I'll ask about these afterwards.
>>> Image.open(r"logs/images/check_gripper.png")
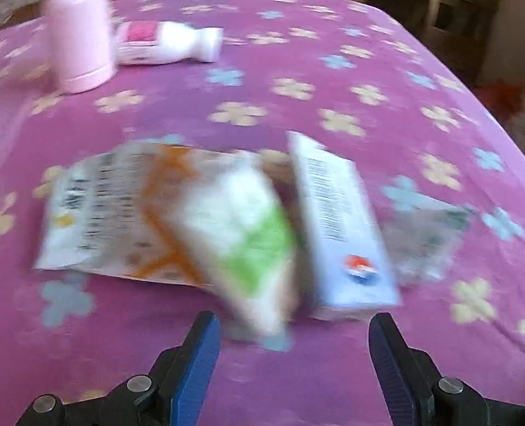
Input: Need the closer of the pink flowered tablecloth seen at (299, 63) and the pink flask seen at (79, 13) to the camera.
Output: The pink flask.
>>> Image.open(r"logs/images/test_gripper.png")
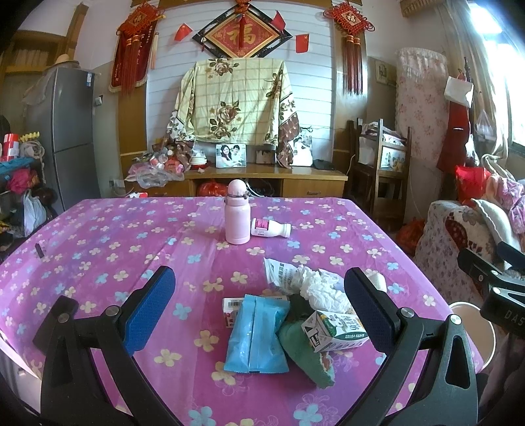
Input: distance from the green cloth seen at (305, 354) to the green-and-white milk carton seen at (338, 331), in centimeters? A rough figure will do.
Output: 5 centimeters.
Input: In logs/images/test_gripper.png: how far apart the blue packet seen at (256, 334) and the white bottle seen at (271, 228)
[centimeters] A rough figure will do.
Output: 33 centimeters.
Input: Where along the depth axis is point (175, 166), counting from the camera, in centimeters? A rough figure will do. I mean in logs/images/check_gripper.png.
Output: 18 centimeters.
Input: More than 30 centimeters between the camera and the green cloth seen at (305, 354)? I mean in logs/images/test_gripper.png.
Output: No.
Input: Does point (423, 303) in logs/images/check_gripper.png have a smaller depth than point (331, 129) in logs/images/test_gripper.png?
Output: Yes.
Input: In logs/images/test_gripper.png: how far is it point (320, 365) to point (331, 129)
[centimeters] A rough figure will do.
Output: 188 centimeters.
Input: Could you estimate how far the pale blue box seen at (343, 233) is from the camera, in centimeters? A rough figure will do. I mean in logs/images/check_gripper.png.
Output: 18 centimeters.
